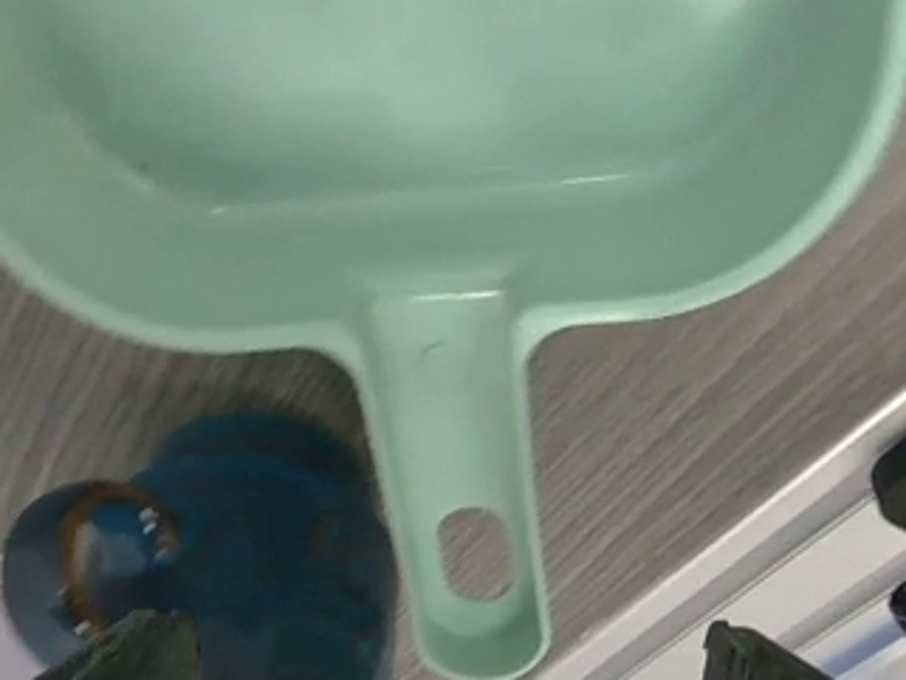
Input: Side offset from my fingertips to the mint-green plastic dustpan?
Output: Left 0.7 cm.
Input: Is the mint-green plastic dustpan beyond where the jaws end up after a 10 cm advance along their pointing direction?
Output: No.
